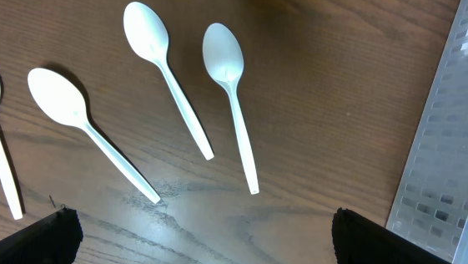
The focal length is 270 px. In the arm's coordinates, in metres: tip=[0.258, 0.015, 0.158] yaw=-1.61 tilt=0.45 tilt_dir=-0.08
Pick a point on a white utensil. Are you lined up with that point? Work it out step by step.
White utensil: pixel (146, 32)
Spot straight below the gripper: (197, 162)
Error right in the picture: about -0.050 m
Error up in the picture: about 0.124 m
Picture right, in the arm's axes = (cos(yaw), sin(yaw)) = (cos(-1.61), sin(-1.61)) = (-0.039, -0.999)
Picture up, in the arm's axes = (-sin(yaw), cos(yaw)) = (0.999, -0.039)
Move = error right * picture right + error up * picture up = -0.050 * (-0.039, -0.999) + 0.124 * (0.999, -0.039) = (0.126, 0.045) m
Goal = tip + move = (0.258, 0.015) + (0.126, 0.045) = (0.384, 0.060) m
Length of the move = sqrt(0.126^2 + 0.045^2) = 0.134 m
Lined up (within 0.02 m)? 0.134 >= 0.02, so no
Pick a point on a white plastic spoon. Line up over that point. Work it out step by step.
White plastic spoon: pixel (57, 95)
Spot straight below the gripper: (197, 162)
Error right in the picture: about -0.135 m
Error up in the picture: about 0.063 m
Picture right, in the arm's axes = (cos(yaw), sin(yaw)) = (cos(-1.61), sin(-1.61)) = (-0.039, -0.999)
Picture up, in the arm's axes = (-sin(yaw), cos(yaw)) = (0.999, -0.039)
Move = error right * picture right + error up * picture up = -0.135 * (-0.039, -0.999) + 0.063 * (0.999, -0.039) = (0.068, 0.132) m
Goal = tip + move = (0.258, 0.015) + (0.068, 0.132) = (0.326, 0.147) m
Length of the move = sqrt(0.068^2 + 0.132^2) = 0.148 m
Already lined up (within 0.02 m)? 0.148 >= 0.02, so no
